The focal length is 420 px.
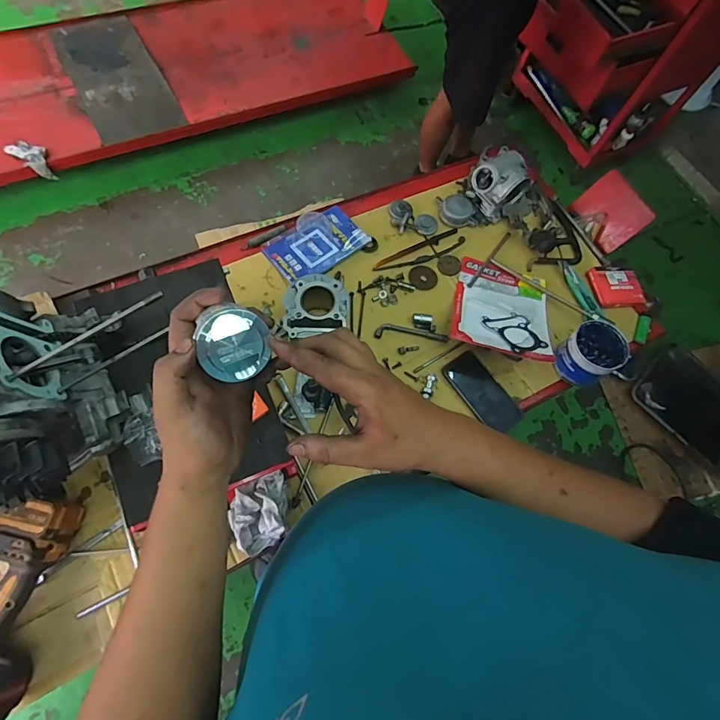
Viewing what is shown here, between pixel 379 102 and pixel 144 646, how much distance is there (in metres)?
2.210

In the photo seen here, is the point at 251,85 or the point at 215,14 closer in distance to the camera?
the point at 251,85

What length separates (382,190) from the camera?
3.365 ft

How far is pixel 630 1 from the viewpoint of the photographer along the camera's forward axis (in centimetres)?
143.5

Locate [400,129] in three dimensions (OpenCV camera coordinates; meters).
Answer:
(0.195, -1.098, 2.017)

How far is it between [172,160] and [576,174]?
1807 millimetres

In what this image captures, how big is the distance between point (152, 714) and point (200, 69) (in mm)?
2220

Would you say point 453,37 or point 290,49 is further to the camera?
point 290,49

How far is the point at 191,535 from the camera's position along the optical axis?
12.46 inches

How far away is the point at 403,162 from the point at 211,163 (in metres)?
0.849

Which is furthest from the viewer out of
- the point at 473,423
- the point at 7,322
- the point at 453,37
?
the point at 453,37

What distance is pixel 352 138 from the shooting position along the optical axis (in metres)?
1.989

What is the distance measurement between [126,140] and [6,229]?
569 mm

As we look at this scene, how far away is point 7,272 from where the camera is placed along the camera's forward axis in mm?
1528

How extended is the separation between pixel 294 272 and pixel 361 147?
1.375 metres

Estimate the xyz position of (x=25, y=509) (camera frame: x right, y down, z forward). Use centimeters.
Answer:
(-47.3, 21.1, 59.8)

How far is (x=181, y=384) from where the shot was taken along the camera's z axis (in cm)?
30.4

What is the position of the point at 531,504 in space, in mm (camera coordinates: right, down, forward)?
(145, 121, 356)

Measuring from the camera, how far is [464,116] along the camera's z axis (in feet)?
4.664

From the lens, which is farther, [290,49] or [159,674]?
[290,49]

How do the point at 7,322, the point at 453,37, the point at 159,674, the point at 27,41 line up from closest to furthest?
1. the point at 159,674
2. the point at 7,322
3. the point at 453,37
4. the point at 27,41

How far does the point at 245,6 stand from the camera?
6.671 feet

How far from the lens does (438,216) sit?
97.8 centimetres
